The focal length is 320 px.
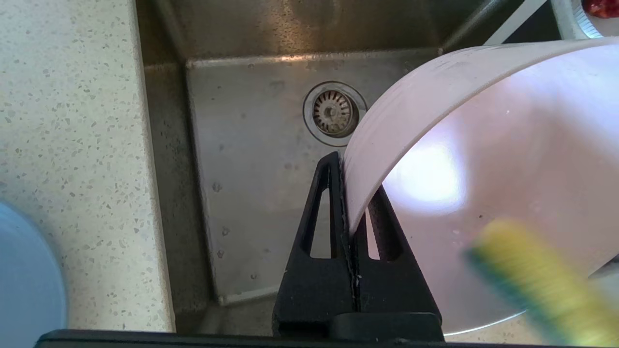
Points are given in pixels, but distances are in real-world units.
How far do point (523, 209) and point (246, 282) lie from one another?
1.287ft

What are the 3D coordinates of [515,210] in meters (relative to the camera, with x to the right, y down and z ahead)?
(0.107, 0.017, 0.162)

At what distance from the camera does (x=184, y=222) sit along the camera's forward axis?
0.357m

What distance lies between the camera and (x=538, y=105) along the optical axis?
0.136m

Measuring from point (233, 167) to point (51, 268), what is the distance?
0.947ft

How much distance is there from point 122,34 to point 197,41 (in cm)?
19.4

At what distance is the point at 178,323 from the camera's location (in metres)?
0.264

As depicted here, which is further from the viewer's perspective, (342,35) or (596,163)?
(342,35)

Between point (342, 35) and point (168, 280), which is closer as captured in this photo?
point (168, 280)

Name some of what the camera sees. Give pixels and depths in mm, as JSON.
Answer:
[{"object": "pale blue dish", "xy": [24, 280], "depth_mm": 215}, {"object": "bowl wall", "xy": [483, 145], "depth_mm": 154}, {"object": "drain", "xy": [333, 112], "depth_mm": 544}]

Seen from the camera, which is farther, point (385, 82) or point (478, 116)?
point (385, 82)

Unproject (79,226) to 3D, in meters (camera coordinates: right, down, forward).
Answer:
(-0.179, 0.038, 0.241)

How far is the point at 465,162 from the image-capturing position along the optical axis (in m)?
0.160

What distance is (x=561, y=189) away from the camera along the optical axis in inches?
5.82

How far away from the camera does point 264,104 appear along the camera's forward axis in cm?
51.9

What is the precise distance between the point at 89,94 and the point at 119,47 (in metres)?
0.050

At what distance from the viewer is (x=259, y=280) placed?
0.470m

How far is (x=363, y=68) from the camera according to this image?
56.8 cm
